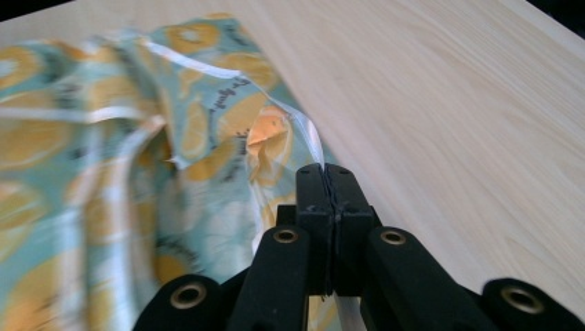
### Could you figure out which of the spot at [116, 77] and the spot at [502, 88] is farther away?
spot at [502, 88]

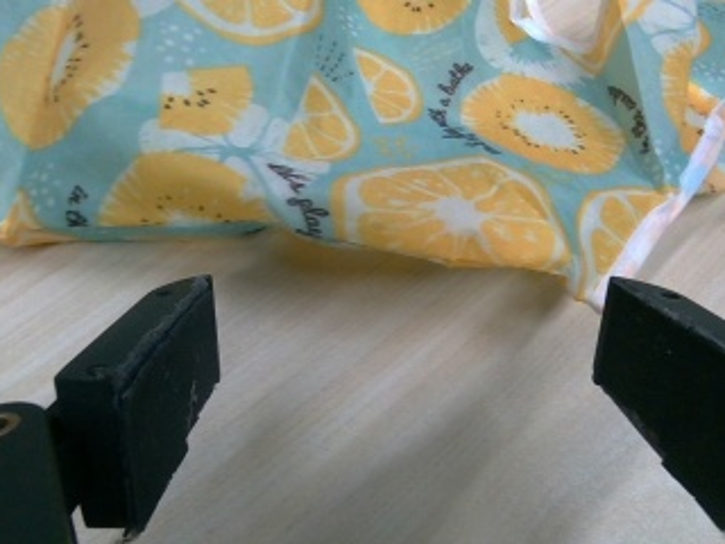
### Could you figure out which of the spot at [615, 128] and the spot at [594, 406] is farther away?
spot at [615, 128]

